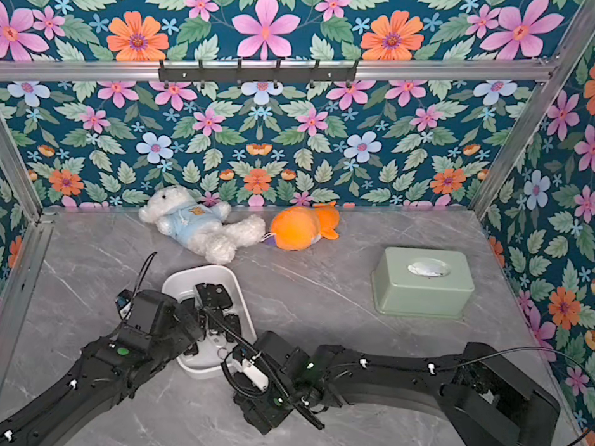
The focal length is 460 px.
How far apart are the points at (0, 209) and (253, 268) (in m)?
0.63
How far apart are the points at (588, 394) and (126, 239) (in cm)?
104.0
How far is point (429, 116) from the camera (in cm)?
105.6
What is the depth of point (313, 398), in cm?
64.5
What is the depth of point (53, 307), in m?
1.04
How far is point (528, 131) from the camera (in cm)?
104.0
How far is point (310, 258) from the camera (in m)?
1.13
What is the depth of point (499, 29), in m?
0.90
